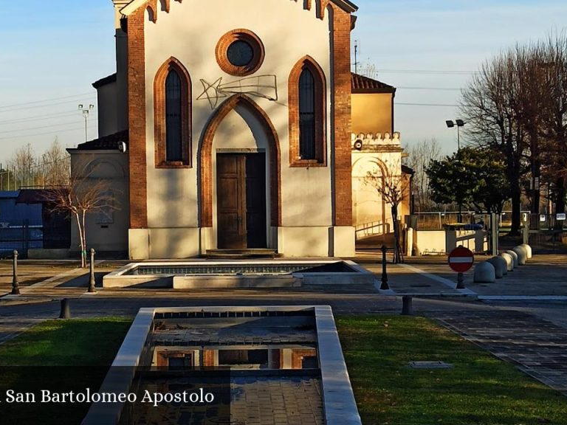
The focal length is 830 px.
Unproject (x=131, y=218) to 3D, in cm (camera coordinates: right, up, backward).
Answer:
(-622, -26, -3358)

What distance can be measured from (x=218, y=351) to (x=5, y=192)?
43612 mm

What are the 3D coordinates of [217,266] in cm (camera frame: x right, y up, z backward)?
(-212, -174, -2647)

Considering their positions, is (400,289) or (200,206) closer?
(400,289)

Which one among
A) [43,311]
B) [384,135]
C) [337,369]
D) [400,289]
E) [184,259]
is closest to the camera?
[337,369]

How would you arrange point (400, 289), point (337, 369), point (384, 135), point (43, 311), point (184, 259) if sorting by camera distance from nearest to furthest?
point (337, 369), point (43, 311), point (400, 289), point (184, 259), point (384, 135)

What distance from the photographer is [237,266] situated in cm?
2657

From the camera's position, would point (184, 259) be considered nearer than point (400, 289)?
No

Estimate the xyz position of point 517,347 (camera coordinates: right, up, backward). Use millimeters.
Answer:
(3578, -2058, -12784)

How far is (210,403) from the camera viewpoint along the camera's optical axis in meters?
8.88

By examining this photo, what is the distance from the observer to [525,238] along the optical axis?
36.6 m

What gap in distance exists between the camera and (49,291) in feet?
72.2

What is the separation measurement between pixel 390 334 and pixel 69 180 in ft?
80.0

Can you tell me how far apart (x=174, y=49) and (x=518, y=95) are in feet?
63.6

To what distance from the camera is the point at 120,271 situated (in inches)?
957

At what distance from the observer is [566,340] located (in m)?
13.5

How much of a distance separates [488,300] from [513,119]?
26.7 m

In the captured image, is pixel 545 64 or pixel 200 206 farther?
pixel 545 64

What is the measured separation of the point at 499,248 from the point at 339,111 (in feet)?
36.4

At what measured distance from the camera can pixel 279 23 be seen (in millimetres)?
34109

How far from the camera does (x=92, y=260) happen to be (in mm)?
21740

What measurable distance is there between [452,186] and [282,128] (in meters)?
24.1

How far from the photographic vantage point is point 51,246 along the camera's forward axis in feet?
119
